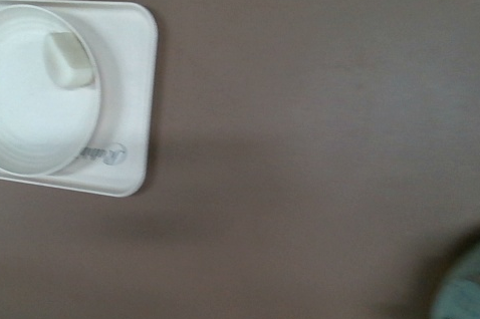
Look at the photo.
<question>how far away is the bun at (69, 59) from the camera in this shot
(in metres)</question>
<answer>0.436 meters.</answer>
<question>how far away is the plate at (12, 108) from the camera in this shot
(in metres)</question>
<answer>0.490 meters.</answer>
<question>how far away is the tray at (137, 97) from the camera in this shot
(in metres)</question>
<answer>0.451 meters.</answer>
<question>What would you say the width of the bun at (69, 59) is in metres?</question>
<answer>0.047 meters.</answer>
